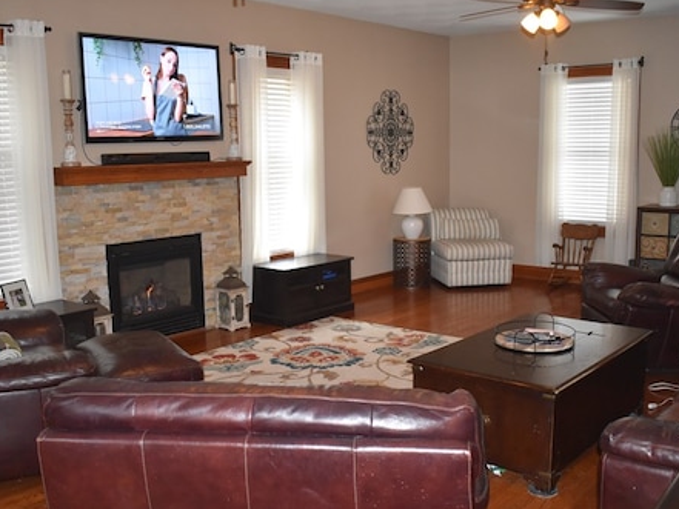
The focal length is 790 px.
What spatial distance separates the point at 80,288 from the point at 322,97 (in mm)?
3035

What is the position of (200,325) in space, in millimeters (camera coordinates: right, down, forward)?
(-1187, 608, 6743)

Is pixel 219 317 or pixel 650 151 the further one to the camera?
pixel 650 151

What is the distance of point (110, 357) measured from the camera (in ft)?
13.2

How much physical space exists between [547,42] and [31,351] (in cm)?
652

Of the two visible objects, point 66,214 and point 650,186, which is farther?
point 650,186

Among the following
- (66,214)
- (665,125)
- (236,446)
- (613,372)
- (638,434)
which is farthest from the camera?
(665,125)

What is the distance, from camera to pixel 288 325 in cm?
683

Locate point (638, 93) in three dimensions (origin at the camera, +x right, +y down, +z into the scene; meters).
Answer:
(3.08, -1.67, 8.10)

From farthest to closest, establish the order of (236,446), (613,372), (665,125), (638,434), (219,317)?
(665,125)
(219,317)
(613,372)
(638,434)
(236,446)

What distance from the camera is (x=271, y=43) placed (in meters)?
7.15

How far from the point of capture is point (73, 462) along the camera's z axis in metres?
2.21

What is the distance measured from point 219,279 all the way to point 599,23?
15.9 ft

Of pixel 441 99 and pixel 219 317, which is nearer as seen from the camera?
pixel 219 317

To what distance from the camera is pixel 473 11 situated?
24.9 feet

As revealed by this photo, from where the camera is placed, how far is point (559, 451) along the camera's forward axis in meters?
3.55

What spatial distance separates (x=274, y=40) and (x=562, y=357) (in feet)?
14.6

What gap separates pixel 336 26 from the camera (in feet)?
25.8

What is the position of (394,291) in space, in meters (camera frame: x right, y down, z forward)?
(0.60, 0.40, 8.49)

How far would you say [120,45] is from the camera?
594cm

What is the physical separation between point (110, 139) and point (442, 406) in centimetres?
456

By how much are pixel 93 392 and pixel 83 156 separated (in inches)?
157

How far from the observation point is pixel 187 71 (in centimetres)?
638
